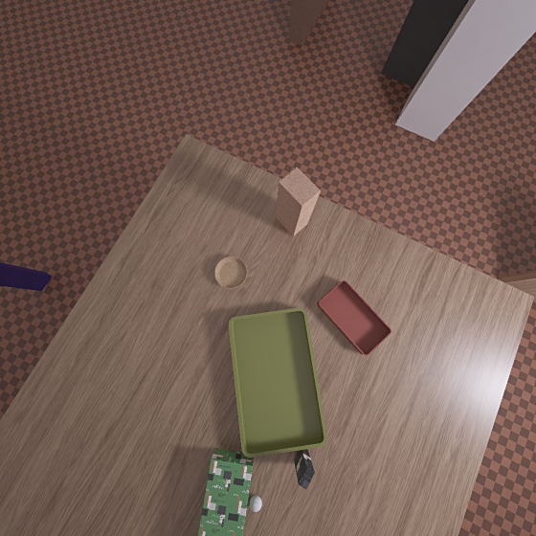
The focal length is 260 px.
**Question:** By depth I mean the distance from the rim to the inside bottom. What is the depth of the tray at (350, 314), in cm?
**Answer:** 3 cm

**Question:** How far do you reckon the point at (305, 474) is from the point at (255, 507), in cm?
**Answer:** 17 cm

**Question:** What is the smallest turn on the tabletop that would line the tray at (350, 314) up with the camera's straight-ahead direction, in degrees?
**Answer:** 40°

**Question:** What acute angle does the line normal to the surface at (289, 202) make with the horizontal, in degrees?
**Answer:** 0°

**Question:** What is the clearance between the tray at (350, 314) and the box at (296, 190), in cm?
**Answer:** 18 cm

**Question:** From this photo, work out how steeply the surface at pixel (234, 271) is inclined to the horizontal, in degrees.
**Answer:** 0°

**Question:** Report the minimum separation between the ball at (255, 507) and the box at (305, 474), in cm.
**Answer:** 11 cm

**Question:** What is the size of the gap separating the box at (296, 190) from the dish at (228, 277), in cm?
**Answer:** 16 cm

